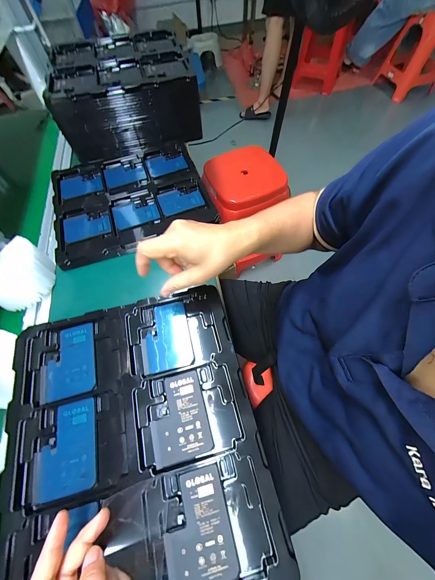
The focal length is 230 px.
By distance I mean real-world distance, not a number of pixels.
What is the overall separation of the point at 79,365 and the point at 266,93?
2.099 metres

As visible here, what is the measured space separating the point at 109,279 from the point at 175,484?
0.327 m

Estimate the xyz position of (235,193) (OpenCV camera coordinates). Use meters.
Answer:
(0.076, -0.419, 0.988)

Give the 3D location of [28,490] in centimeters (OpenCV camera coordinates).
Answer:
(-19.9, 21.1, 23.9)

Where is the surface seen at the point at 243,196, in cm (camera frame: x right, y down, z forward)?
(11.6, -41.2, 100.0)

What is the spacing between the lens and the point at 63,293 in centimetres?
41.1

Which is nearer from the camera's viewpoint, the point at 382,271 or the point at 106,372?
the point at 382,271

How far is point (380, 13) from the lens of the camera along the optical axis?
55.04 inches

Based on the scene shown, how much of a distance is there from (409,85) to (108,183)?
2.332m

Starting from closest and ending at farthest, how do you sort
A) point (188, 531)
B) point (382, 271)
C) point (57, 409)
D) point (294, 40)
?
1. point (382, 271)
2. point (188, 531)
3. point (57, 409)
4. point (294, 40)

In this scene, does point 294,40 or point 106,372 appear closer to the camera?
point 106,372

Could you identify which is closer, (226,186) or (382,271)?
(382,271)

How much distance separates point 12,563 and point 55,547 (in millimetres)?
82

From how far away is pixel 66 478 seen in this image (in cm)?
24.6

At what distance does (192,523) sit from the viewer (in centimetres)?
23.0

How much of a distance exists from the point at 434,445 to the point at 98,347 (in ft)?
1.127

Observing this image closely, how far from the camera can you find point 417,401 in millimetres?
170

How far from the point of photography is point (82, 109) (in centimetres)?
48.3

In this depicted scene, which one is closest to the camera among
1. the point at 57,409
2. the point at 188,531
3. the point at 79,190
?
the point at 188,531

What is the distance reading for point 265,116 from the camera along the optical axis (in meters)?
1.776

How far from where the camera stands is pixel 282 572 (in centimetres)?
20.6

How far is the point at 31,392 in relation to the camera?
28.0cm

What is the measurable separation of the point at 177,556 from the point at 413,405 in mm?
256
